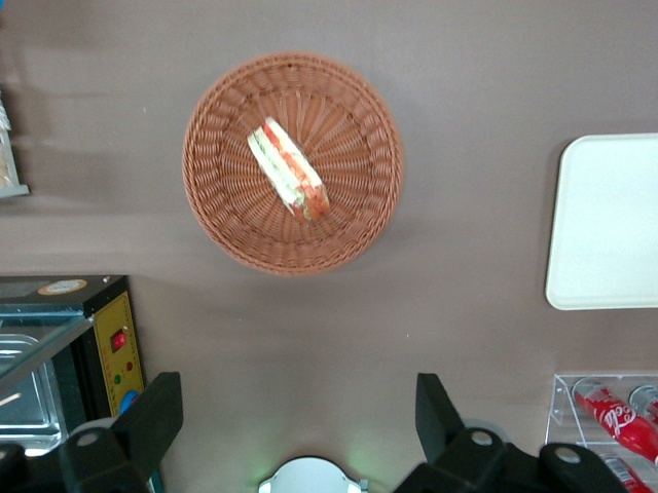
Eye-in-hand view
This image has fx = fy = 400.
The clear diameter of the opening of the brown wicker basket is 10.8 in.
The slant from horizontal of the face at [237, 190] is 3°.
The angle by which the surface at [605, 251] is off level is 0°.
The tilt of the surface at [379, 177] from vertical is 37°.
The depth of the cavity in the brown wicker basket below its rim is 1.7 in.
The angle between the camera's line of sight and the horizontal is 75°.
